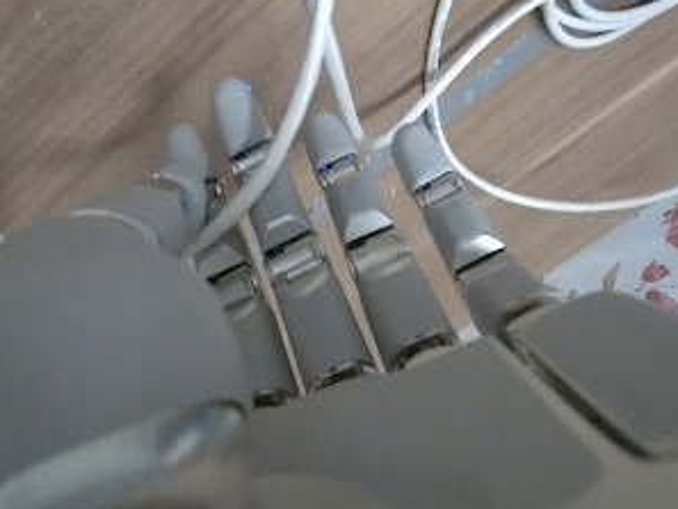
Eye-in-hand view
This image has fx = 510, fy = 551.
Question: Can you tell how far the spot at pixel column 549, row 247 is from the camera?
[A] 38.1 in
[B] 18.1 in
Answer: [B]

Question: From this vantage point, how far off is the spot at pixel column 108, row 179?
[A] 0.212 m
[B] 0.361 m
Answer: [A]

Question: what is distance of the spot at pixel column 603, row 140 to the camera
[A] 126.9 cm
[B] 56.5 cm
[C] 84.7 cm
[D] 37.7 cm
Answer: [D]

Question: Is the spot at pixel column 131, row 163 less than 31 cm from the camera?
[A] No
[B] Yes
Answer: [B]

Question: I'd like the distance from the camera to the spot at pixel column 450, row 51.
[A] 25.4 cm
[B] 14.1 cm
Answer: [A]

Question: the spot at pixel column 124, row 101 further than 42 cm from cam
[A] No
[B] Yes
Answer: [A]

